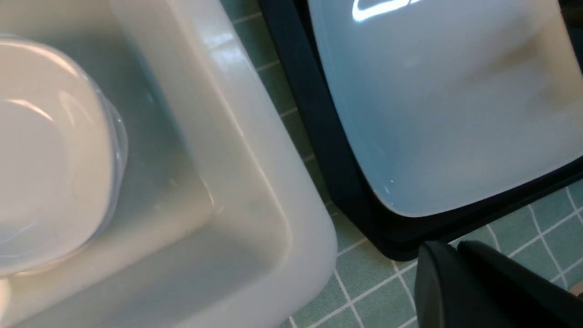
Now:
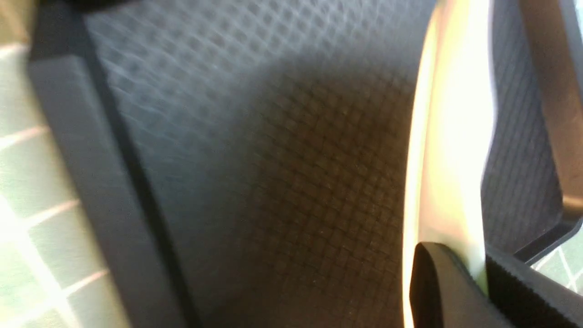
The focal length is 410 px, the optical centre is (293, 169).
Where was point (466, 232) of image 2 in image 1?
moved
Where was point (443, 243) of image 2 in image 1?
moved
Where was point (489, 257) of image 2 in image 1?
on the gripper
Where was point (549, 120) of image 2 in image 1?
out of view
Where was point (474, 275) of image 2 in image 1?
on the gripper
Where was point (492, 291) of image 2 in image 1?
on the gripper
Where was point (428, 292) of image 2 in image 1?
on the gripper
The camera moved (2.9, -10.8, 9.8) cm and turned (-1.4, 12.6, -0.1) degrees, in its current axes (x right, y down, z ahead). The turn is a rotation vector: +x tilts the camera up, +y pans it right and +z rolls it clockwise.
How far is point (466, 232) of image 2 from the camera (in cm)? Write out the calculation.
Same point in image 1: it moved, so can't triangulate
Estimated depth: about 10.3 cm
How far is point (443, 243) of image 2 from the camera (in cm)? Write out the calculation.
Same point in image 1: it moved, so can't triangulate
Estimated depth: about 11.0 cm
